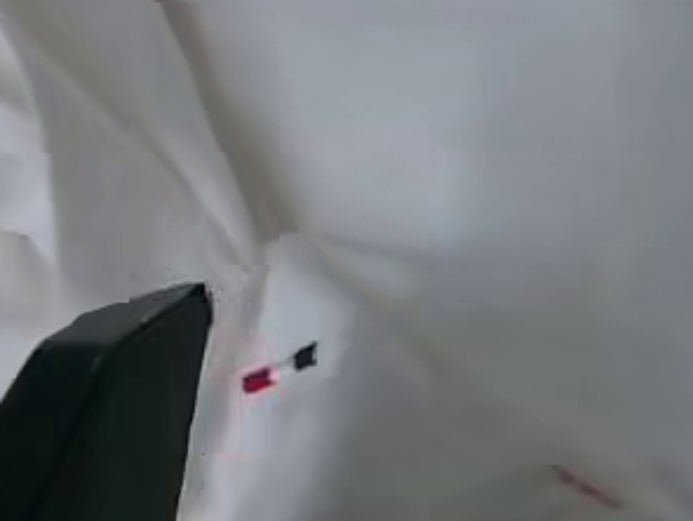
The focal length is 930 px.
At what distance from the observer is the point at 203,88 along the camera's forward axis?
0.154 m

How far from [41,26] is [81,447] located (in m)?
0.110

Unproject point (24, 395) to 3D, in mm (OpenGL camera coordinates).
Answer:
(-25, -10, -73)

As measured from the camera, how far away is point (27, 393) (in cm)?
7.3

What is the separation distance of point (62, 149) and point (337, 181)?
0.165 ft

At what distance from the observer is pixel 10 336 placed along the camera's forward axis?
6.54 inches

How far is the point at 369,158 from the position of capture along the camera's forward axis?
128 mm

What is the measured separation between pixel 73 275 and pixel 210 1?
0.050m

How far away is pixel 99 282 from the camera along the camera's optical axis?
154 mm

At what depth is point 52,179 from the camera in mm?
153

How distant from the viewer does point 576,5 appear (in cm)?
10.3

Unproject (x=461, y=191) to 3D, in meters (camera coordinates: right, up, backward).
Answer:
(0.015, 0.009, -0.115)

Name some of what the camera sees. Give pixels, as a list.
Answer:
- tiny red-and-dark tag (278, 369)

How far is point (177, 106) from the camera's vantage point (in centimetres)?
15.5
